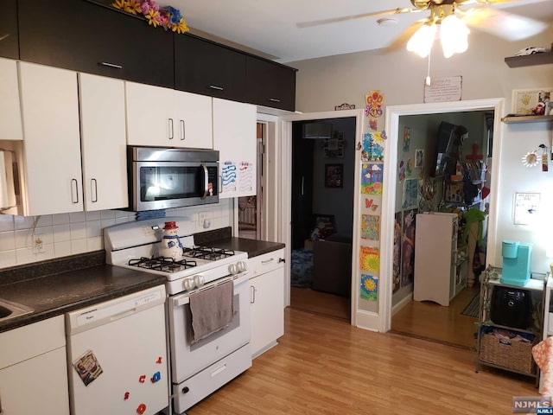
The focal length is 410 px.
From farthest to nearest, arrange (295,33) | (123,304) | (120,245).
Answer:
1. (295,33)
2. (120,245)
3. (123,304)

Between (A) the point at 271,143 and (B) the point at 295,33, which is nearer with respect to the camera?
(B) the point at 295,33

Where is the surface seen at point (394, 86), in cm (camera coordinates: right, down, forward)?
(105, -108, 364)

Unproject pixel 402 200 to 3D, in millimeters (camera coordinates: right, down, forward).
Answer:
(1346, -79, 4379)

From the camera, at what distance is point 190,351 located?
8.52 ft

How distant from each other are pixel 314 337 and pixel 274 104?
2.17 metres

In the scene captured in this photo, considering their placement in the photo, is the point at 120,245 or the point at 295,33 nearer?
the point at 120,245

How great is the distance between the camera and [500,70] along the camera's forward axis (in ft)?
10.3

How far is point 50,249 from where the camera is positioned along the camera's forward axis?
2469mm

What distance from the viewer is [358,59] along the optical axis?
3793 mm

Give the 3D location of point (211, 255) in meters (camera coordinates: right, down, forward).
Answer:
(-0.47, 0.35, 2.95)

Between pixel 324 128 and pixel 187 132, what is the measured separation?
3.63 metres

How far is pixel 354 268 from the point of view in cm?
401

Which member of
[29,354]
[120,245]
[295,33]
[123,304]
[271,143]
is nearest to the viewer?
[29,354]

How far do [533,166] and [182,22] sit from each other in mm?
2735

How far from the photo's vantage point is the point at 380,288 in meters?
3.88

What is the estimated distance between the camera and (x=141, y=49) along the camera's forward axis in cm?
252

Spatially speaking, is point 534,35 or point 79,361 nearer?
point 79,361

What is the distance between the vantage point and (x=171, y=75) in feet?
9.00

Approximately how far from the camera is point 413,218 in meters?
4.73

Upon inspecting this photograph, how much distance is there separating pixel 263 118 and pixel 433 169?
2.31 m

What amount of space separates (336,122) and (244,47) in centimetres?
330

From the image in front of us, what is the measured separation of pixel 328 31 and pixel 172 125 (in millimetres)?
1454
